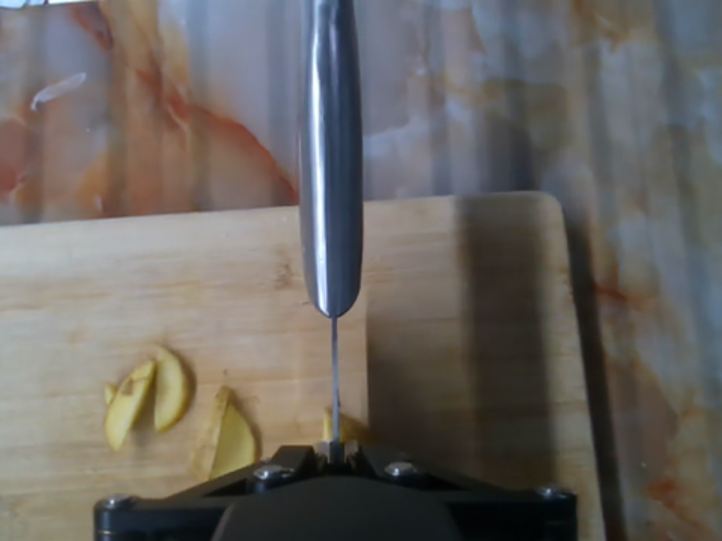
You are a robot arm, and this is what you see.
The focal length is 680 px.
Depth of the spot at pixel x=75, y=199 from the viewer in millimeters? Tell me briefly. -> About 328 mm from the camera.
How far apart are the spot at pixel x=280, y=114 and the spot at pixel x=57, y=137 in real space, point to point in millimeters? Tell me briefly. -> Straight line: 110 mm.
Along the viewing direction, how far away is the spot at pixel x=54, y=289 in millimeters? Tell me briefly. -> 303 mm, roughly.
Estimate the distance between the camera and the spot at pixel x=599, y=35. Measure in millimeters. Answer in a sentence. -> Its depth is about 349 mm.
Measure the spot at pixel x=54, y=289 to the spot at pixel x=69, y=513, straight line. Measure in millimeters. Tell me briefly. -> 97 mm
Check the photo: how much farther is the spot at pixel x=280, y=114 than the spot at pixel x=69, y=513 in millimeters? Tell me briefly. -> Around 49 mm, I think.
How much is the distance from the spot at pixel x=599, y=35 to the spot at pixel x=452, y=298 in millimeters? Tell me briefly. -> Around 160 mm.
